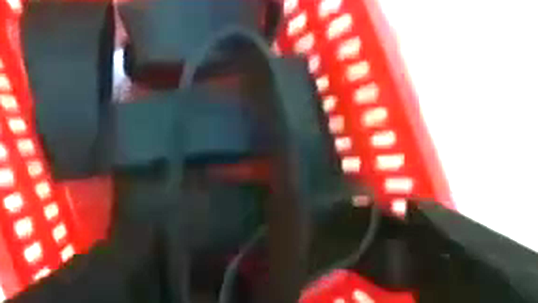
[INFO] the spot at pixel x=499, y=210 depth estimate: 23.3 cm
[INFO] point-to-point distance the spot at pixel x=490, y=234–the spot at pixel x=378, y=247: 8.5 cm
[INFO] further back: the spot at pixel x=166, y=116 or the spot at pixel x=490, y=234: The spot at pixel x=166, y=116
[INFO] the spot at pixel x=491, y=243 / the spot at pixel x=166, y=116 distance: 10.4 cm
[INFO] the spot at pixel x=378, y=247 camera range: 17.6 cm
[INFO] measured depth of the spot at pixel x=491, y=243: 8.7 cm
